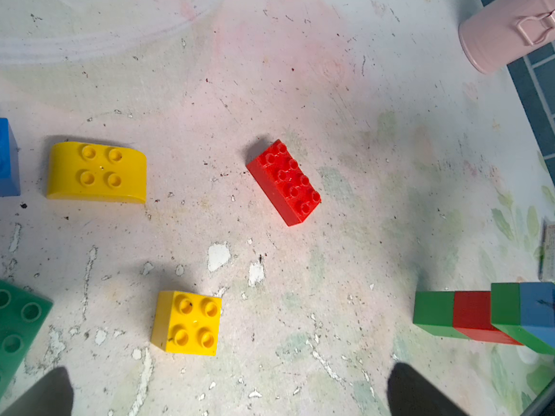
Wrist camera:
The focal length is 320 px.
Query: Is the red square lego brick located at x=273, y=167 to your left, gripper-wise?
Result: No
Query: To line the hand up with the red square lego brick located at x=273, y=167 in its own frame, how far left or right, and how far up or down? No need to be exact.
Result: Right by 4 cm, down by 2 cm
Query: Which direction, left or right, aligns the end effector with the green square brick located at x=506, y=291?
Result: Right
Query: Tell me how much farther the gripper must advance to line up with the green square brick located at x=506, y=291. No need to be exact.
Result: 13 cm
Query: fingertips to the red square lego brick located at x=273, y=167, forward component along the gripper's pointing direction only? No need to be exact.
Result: 18 cm
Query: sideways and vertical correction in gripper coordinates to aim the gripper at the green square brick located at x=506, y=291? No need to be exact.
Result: Right by 22 cm, down by 9 cm
